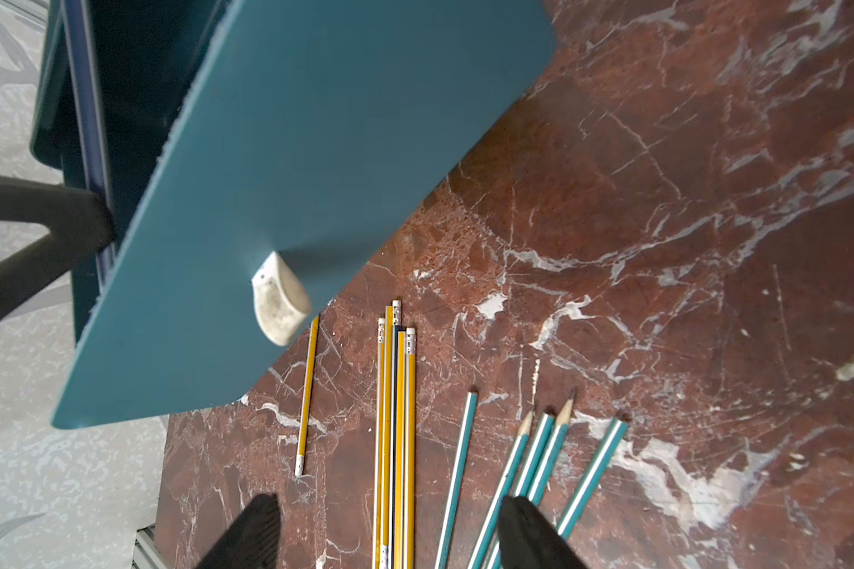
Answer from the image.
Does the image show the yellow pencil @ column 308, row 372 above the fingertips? yes
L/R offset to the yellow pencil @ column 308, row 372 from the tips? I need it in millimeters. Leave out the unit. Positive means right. -79
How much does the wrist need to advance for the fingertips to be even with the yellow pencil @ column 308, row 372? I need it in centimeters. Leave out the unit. 23.5
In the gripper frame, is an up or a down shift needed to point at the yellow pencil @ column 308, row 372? down
